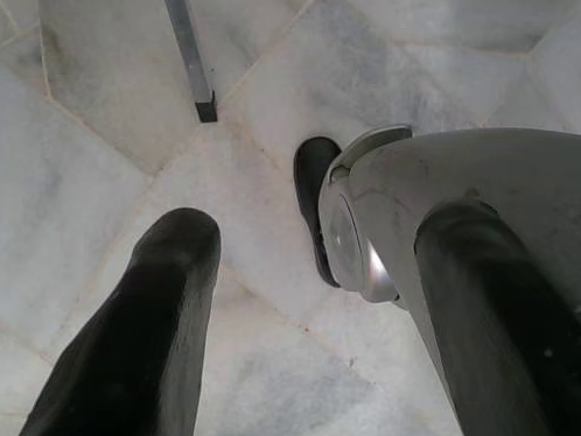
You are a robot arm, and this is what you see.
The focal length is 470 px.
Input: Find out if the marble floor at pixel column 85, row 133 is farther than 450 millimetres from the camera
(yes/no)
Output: Yes.
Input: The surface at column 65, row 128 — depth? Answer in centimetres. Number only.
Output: 57.5
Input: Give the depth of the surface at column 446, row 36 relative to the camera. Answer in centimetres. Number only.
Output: 57.5
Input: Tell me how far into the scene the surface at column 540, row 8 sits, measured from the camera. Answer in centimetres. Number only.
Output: 57.3
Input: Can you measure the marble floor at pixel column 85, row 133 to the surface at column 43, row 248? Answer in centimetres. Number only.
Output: 15.8
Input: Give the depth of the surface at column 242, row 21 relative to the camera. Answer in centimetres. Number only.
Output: 56.5
